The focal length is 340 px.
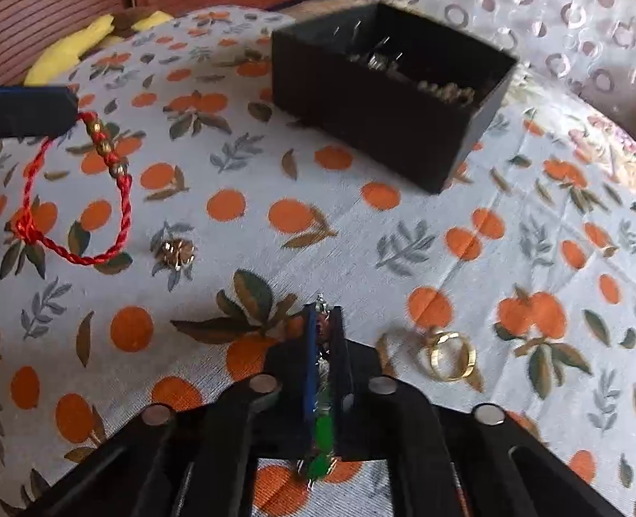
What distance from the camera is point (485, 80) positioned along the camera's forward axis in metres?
0.207

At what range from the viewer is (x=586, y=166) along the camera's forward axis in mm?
212

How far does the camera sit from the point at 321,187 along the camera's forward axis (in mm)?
177

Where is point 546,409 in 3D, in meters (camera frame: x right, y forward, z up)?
(0.102, 0.118, -0.070)

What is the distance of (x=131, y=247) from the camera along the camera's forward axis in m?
0.149

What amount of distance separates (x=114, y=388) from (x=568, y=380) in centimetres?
20.2

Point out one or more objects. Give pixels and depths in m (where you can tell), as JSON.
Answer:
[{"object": "gold ring", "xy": [452, 355]}, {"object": "small gold ornament", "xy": [177, 252], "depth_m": 0.146}, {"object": "green-stone bracelet", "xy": [321, 436]}, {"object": "orange-print bedspread", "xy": [268, 214], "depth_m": 0.165}]

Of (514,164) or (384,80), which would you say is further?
(514,164)

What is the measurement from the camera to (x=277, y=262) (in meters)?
0.151

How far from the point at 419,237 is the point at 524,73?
118.8cm

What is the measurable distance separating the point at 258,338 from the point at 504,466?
0.101 m

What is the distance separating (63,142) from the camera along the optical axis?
19.0cm

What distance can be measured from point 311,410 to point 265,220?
0.105m

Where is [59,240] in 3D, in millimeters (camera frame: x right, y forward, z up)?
(-141, 147, 7)

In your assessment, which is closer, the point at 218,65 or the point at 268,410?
the point at 268,410

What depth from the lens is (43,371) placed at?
111 mm

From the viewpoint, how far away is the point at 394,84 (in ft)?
0.475

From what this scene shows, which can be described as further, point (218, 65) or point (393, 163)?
point (218, 65)
